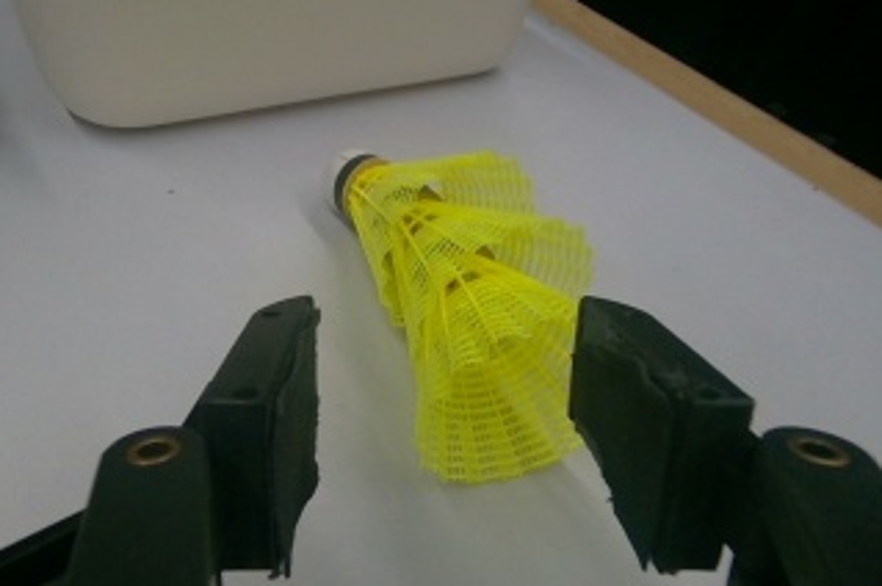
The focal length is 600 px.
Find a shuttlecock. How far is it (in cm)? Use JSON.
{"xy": [479, 263], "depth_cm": 17.4}
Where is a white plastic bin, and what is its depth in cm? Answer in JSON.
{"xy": [164, 48], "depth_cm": 23.6}
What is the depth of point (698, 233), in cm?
27.1
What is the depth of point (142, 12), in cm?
22.3
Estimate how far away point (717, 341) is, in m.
0.226
